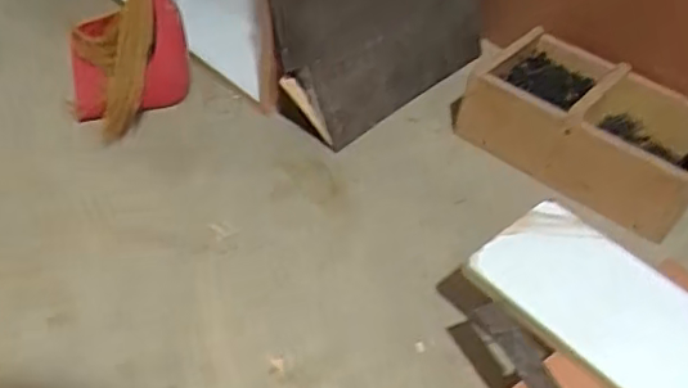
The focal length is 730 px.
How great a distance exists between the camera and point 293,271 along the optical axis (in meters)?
0.919

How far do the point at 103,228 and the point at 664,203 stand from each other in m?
0.759

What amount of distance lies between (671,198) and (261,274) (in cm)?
57.5

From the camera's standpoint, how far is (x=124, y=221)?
0.931m

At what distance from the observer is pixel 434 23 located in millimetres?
1189

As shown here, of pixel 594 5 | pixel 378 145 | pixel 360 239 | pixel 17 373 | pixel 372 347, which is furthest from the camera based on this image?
pixel 594 5

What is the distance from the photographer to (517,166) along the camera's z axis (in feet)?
3.601

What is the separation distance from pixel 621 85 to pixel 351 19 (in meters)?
0.442

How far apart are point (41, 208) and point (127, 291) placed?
186 millimetres

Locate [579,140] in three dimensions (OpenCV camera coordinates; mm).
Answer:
(334, -76, 1042)

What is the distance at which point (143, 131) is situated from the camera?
1.070 m

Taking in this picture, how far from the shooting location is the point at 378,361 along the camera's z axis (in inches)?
32.47

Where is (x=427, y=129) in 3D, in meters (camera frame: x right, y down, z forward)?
(0.133, -0.103, 1.159)

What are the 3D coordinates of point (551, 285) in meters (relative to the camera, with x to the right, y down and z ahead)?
(0.217, 0.096, 0.768)

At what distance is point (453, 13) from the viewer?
1.225 metres

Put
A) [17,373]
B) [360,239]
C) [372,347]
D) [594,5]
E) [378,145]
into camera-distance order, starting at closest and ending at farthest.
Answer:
[17,373]
[372,347]
[360,239]
[378,145]
[594,5]

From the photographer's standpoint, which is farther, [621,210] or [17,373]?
[621,210]

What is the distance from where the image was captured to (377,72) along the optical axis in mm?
1125

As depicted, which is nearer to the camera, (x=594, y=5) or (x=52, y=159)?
(x=52, y=159)

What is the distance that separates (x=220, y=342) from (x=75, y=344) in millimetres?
156

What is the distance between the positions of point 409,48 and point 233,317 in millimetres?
541

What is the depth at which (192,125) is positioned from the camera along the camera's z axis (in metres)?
1.110

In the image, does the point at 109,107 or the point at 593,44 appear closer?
the point at 109,107
